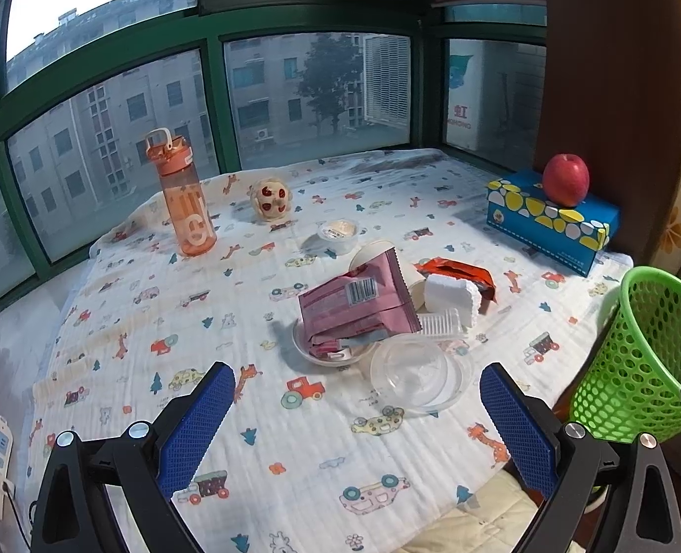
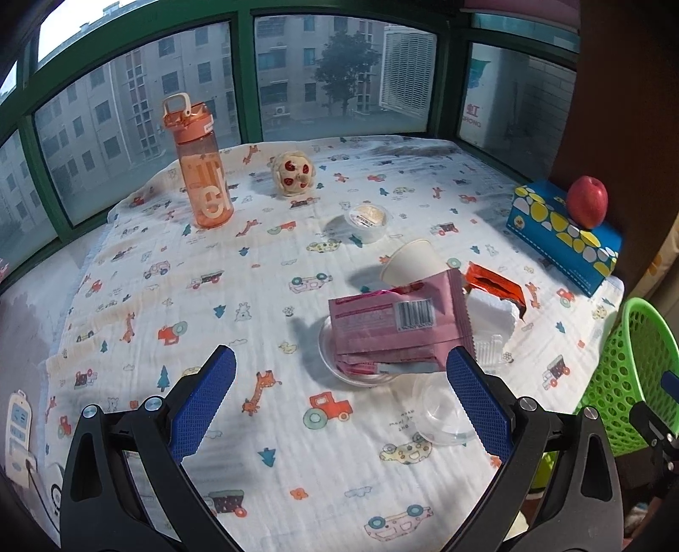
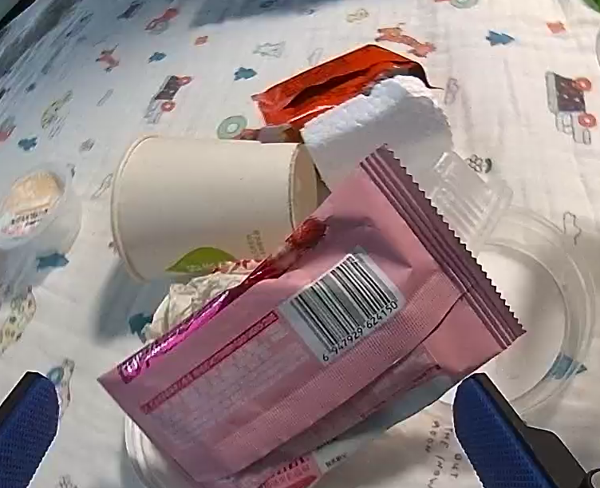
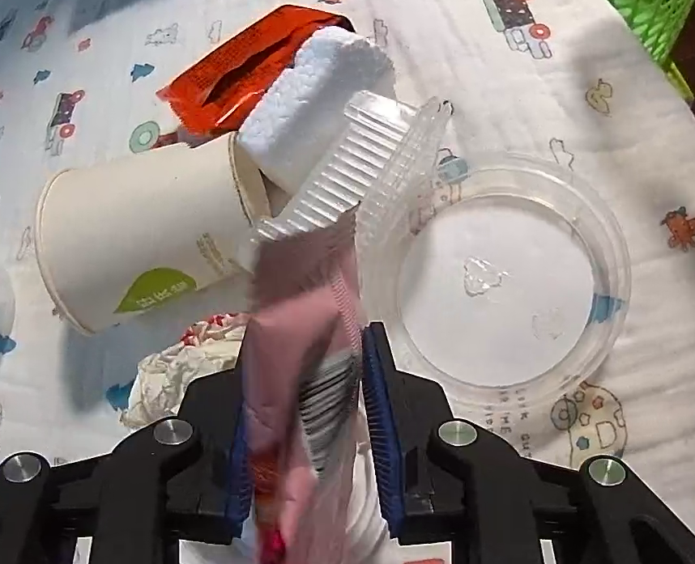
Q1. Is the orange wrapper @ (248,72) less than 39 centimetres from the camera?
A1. Yes.

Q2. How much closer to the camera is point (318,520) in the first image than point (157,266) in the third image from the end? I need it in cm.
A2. 16 centimetres.

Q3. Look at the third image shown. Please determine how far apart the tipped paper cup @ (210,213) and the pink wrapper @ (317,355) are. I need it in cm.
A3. 10 centimetres.

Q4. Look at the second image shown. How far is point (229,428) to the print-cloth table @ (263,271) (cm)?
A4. 20 centimetres.

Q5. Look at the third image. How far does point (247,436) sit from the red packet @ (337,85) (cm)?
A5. 17 centimetres.

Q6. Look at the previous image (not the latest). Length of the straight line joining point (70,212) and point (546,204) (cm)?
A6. 27 centimetres.

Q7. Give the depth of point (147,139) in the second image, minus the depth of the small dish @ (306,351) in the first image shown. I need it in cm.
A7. 14 centimetres.

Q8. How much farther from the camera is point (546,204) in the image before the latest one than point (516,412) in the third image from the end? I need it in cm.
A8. 15 centimetres.

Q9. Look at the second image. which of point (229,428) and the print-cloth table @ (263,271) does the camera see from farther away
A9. The print-cloth table @ (263,271).

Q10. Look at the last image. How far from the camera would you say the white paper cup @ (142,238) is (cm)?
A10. 17 centimetres.

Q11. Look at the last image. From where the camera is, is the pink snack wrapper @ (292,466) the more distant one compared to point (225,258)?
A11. No.

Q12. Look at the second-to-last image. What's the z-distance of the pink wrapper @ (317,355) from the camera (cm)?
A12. 14 centimetres.

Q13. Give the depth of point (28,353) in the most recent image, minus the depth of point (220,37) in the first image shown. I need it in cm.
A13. -27 centimetres.

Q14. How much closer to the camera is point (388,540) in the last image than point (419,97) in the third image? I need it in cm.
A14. 3 centimetres.

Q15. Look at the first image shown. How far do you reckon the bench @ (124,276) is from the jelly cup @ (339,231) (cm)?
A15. 43 centimetres.

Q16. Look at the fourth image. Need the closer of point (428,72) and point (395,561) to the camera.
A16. Point (395,561).

